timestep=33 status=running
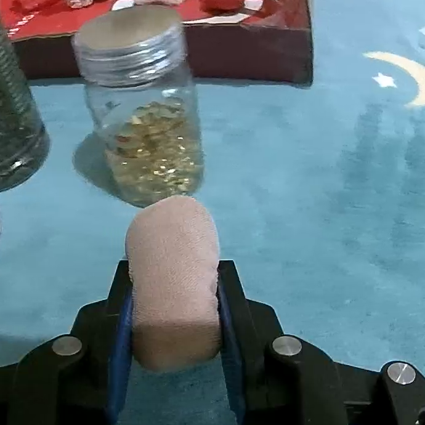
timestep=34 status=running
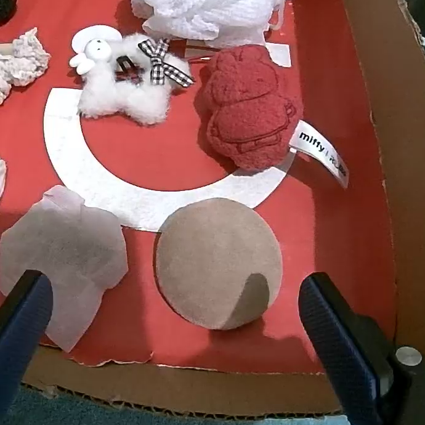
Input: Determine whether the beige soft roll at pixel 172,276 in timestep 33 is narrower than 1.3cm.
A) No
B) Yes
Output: A)
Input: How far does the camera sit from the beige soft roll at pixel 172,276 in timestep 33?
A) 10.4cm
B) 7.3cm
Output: A)
